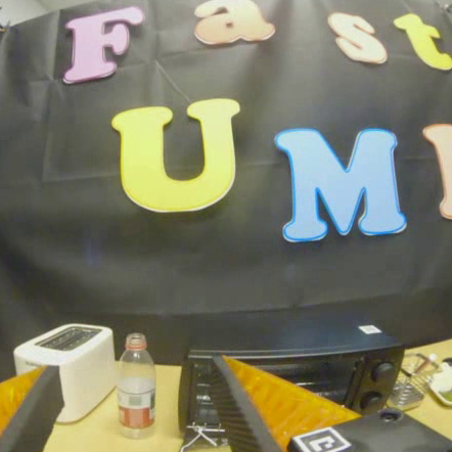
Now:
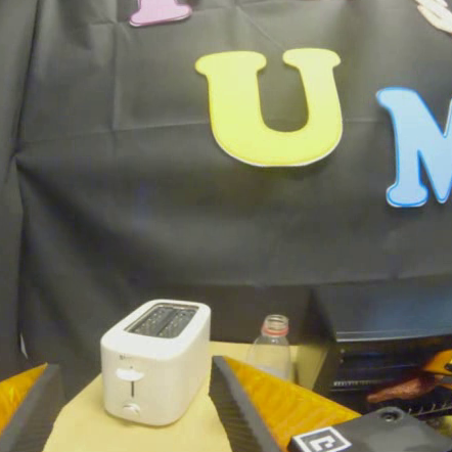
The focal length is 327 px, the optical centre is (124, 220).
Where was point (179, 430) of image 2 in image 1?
[78, 429]
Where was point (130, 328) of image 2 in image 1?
[40, 344]
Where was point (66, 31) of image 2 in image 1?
[11, 86]
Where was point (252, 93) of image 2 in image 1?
[157, 146]
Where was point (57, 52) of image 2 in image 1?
[1, 108]
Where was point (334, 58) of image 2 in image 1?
[235, 107]
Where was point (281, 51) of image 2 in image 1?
[187, 104]
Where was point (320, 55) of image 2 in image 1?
[222, 105]
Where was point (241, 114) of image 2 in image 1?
[146, 166]
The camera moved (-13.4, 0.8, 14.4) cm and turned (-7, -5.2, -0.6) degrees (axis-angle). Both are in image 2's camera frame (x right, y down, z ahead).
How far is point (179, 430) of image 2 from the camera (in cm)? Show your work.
Same point in image 1: (78, 429)
Lens distortion: too large to triangulate
Depth by eye ~ 42.3 cm
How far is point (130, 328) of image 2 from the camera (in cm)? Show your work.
Same point in image 1: (40, 344)
Lens distortion: too large to triangulate
Depth by eye ~ 50.5 cm
